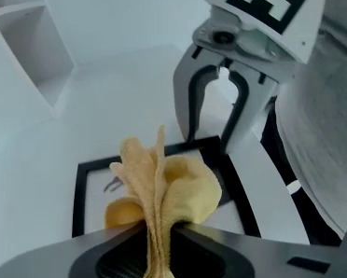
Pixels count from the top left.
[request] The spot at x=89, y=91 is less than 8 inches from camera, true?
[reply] No
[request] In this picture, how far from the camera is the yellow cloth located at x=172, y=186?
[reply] 4.1 inches
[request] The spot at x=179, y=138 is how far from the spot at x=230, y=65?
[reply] 4.4 inches
